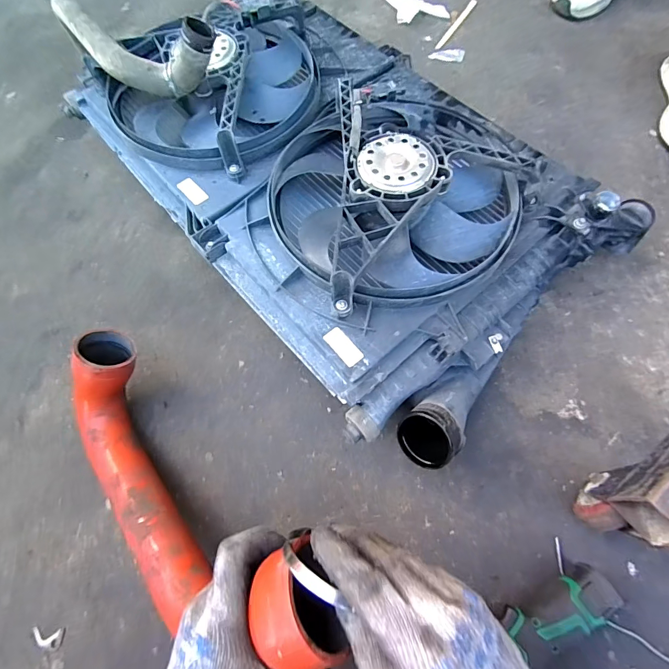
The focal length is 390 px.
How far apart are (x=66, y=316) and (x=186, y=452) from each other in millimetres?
330

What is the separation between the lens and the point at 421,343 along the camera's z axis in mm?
507

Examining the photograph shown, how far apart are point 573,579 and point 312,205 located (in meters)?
0.612

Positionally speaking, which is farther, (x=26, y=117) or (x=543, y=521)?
(x=26, y=117)

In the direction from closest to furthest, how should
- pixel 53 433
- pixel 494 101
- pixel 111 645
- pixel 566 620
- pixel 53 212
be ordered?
1. pixel 566 620
2. pixel 111 645
3. pixel 53 433
4. pixel 53 212
5. pixel 494 101

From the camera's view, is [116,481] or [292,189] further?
[292,189]

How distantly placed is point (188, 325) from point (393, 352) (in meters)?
0.358

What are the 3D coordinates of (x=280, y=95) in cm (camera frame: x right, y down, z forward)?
(-9.1, -40.1, 65.5)

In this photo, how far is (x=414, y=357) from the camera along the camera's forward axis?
1.656 feet

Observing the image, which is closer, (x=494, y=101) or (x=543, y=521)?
(x=543, y=521)

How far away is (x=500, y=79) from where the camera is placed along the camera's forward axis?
884 millimetres

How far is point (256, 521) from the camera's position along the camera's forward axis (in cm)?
53.1

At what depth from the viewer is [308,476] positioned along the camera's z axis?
1.823 feet

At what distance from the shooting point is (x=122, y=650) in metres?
0.489

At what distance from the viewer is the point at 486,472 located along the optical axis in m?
0.554

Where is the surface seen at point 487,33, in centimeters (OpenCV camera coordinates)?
(37.1, -73.1, 95.2)

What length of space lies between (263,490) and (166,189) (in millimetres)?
491

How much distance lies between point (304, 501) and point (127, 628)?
26.7 cm

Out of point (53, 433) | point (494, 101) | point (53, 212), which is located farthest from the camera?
point (494, 101)

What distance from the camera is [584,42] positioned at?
36.62 inches

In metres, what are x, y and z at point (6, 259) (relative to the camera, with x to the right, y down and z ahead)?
(-0.621, -0.141, 0.735)

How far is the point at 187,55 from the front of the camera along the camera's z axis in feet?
1.759

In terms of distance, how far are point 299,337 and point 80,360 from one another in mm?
276
